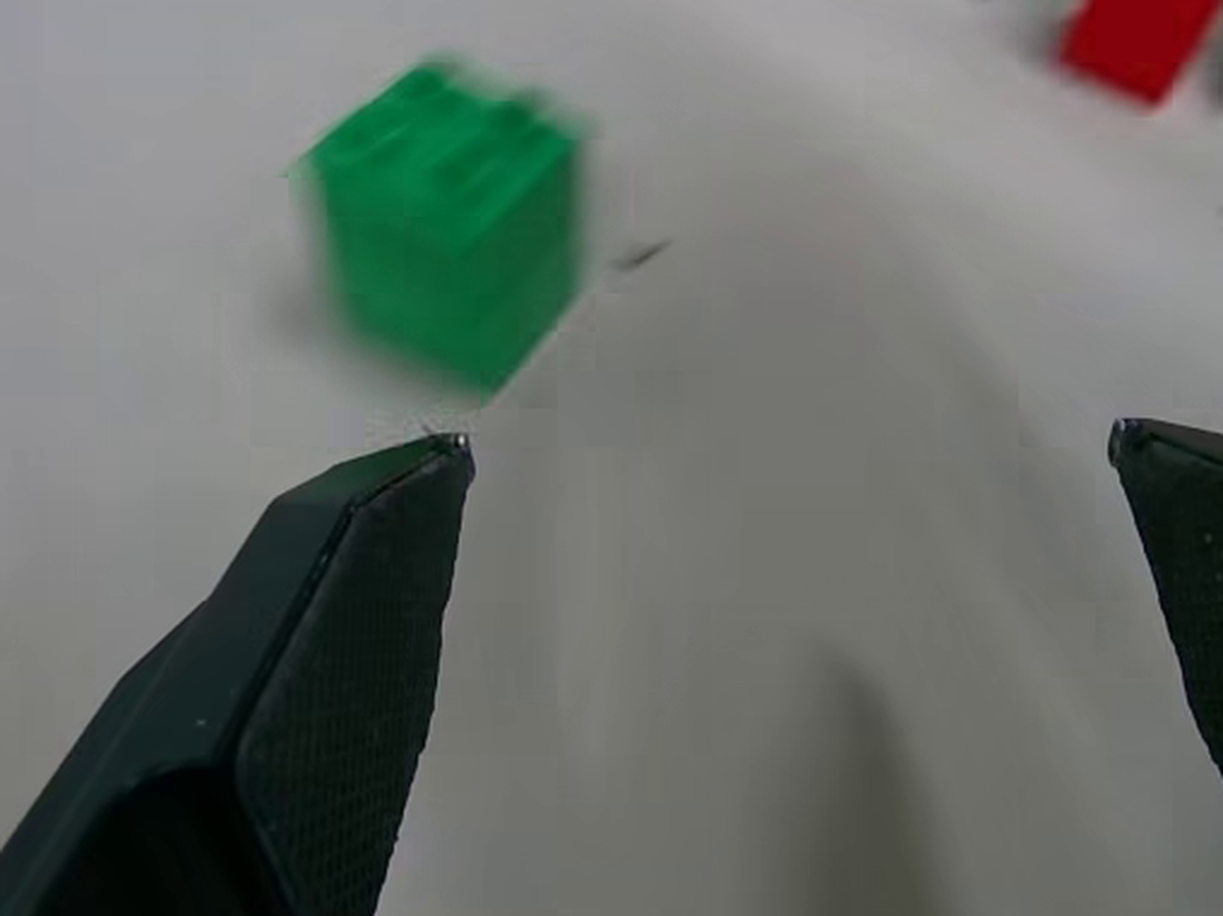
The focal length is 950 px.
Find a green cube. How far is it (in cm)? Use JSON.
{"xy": [452, 179], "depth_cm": 14.5}
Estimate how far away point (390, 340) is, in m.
0.169
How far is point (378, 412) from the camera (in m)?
0.170
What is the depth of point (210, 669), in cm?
6.1
